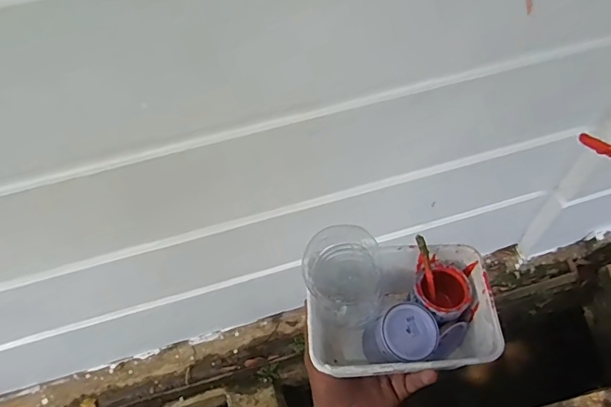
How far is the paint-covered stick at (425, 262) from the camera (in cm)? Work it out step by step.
Endpoints: (421, 235), (432, 298)
Physical size ≈ 6.4 cm
Apparent size = sqrt((432 - 421)^2 + (298 - 235)^2) = 64 px
Focal length ≈ 480 px
Depth = focal length * physical size / apparent size = 480 * 6.4 / 64 = 48.0 cm
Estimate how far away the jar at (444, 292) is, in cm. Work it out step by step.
Endpoints: (421, 268), (466, 312)
Physical size ≈ 6.4 cm
Apparent size = sqrt((466 - 421)^2 + (312 - 268)^2) = 63 px
Depth = focal length * physical size / apparent size = 480 * 6.4 / 63 = 48.8 cm
